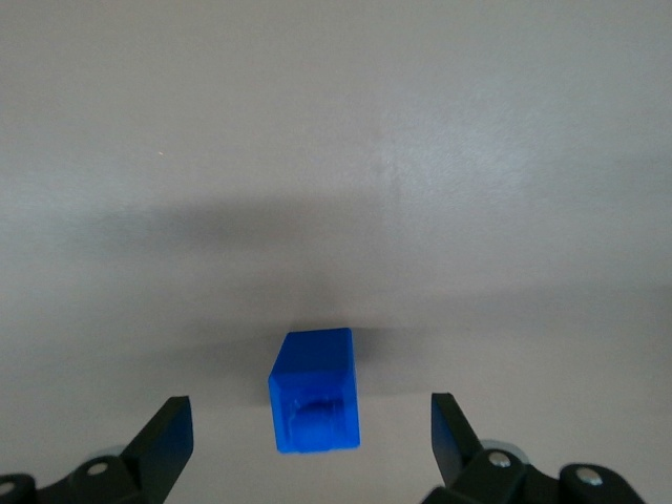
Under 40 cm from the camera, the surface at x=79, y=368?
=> yep
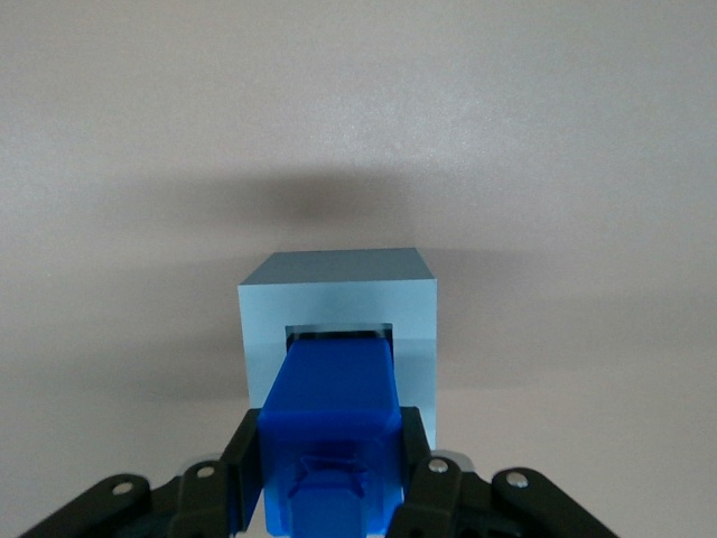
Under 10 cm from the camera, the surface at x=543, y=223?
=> nope
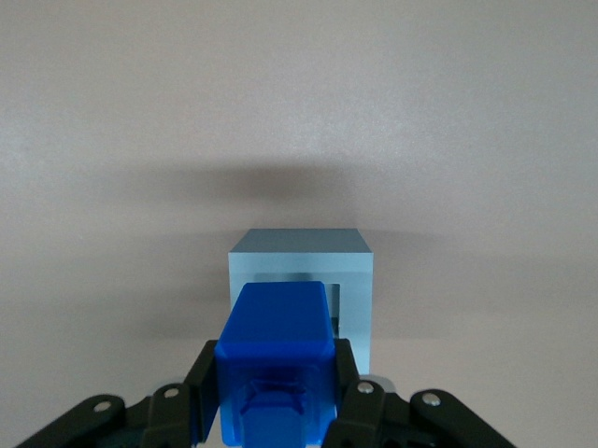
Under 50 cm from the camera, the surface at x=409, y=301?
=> yep
